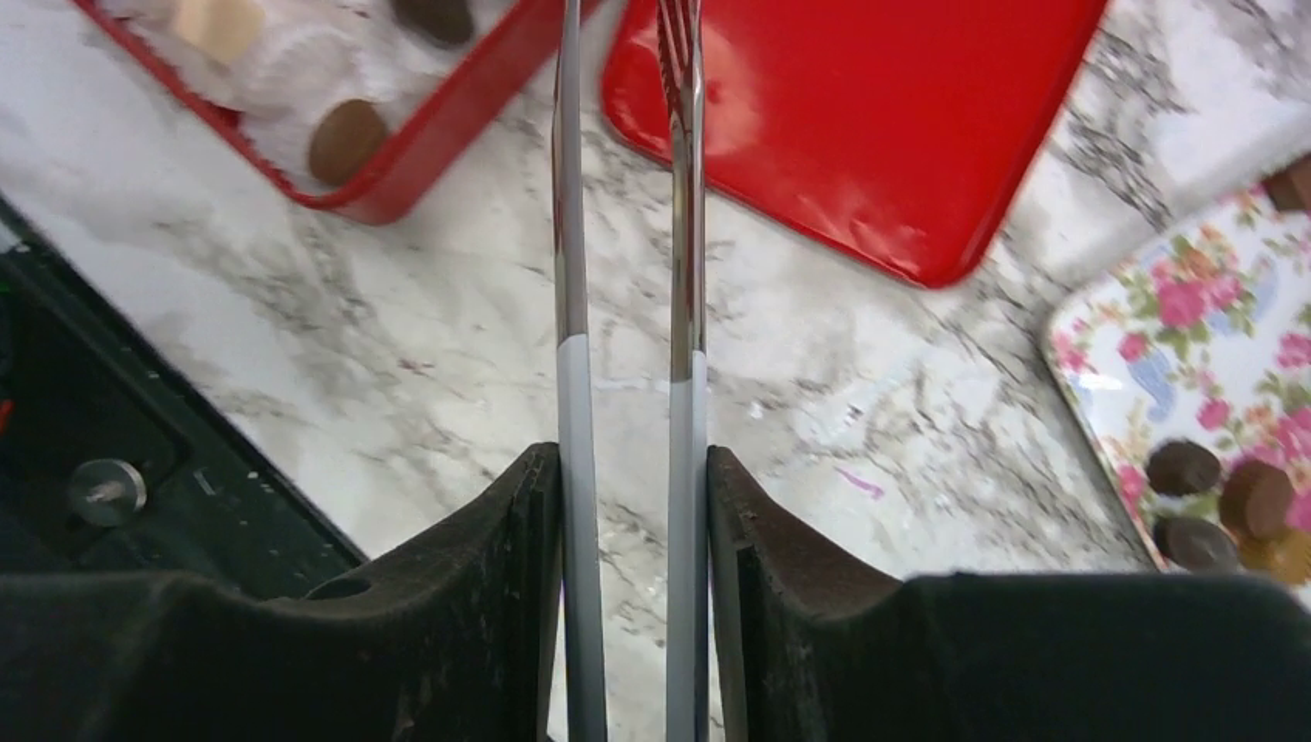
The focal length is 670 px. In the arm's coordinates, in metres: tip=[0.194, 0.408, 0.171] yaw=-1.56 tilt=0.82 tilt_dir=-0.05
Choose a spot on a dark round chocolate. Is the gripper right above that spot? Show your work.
Dark round chocolate: pixel (1194, 541)
Spot straight below the gripper: (626, 398)
Error right in the image ≈ 0.259 m
Error up in the image ≈ -0.068 m
Image right, in the arm's axes = (cos(yaw), sin(yaw)) = (cos(-1.56), sin(-1.56)) = (0.011, -1.000)
Image up, in the arm's axes = (-sin(yaw), cos(yaw)) = (1.000, 0.011)
Move = error right × image right + error up × image up = 0.259 × (0.011, -1.000) + (-0.068) × (1.000, 0.011) = (-0.065, -0.260) m
Goal = tip + move = (0.194, 0.408) + (-0.065, -0.260) = (0.129, 0.148) m
Length of the move = √((-0.065)² + (-0.260)²) = 0.268 m
Lined up (within 0.02 m)? 0.268 ≥ 0.02, so no
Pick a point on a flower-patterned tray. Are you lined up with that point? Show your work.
Flower-patterned tray: pixel (1177, 348)
Spot straight below the gripper: (626, 398)
Error right in the image ≈ 0.261 m
Error up in the image ≈ 0.020 m
Image right, in the arm's axes = (cos(yaw), sin(yaw)) = (cos(-1.56), sin(-1.56)) = (0.011, -1.000)
Image up, in the arm's axes = (-sin(yaw), cos(yaw)) = (1.000, 0.011)
Move = error right × image right + error up × image up = 0.261 × (0.011, -1.000) + 0.020 × (1.000, 0.011) = (0.023, -0.261) m
Goal = tip + move = (0.194, 0.408) + (0.023, -0.261) = (0.217, 0.147) m
Length of the move = √(0.023² + (-0.261)²) = 0.262 m
Lined up (within 0.02 m)? 0.262 ≥ 0.02, so no
